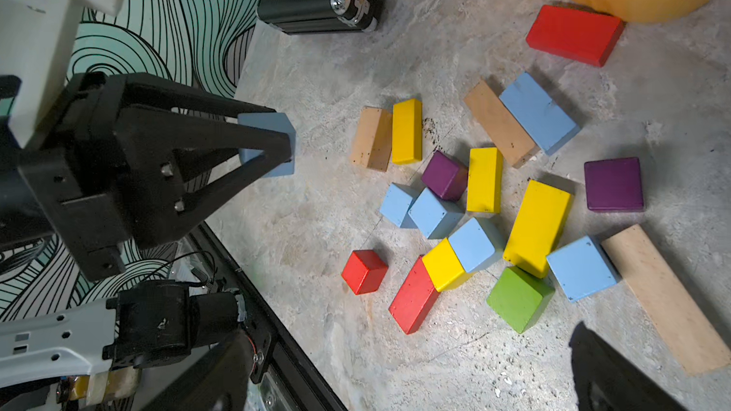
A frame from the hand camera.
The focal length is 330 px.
- After giving the photo a quarter turn to the left, is the gripper below or above the long blue brick at pixel <527, 101>? Format: JSON
- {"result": "below"}
- Measuring how far the wooden block at pixel <685, 329> is from the long blue brick at pixel <527, 101>, with the tape's end hooked on the wooden block at pixel <685, 329>, which way does the tape run across the photo: right or left? Format: JSON
- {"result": "left"}
- If the image is revealed gradually from the bottom up, which of the wooden block at pixel <685, 329> or the long blue brick at pixel <527, 101> appears last? Format: JSON
- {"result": "the long blue brick"}
- Is there more horizontal room between the wooden block at pixel <685, 329> and the left edge of the photo than between it and the right edge? Format: JSON
- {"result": "yes"}
- If this photo were flipped upside down, would the wooden block at pixel <685, 329> appear above the wooden brick at pixel <370, 153>? Format: JSON
- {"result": "yes"}
- If the camera were focused on the wooden brick at pixel <370, 153>, would switching to the wooden block at pixel <685, 329> mean focusing farther away? Format: JSON
- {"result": "no"}
